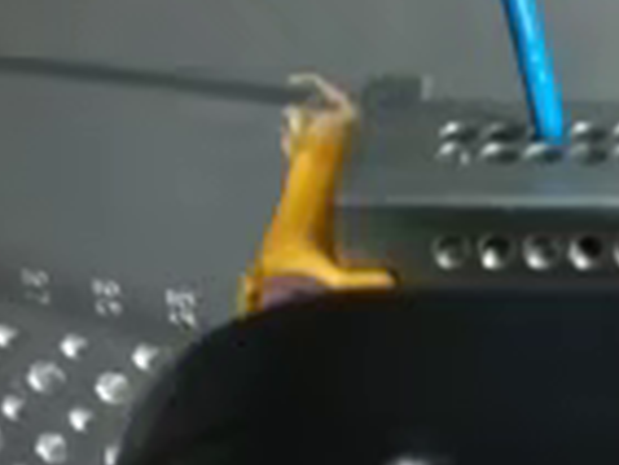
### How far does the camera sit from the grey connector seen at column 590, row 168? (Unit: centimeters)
12.4 centimeters

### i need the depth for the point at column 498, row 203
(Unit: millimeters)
121 millimeters

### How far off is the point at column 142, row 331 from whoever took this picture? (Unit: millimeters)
335 millimeters

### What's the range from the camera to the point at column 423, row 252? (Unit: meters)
0.125 meters

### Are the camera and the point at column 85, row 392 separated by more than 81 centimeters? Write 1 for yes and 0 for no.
0

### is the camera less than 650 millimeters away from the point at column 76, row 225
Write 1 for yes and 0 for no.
1

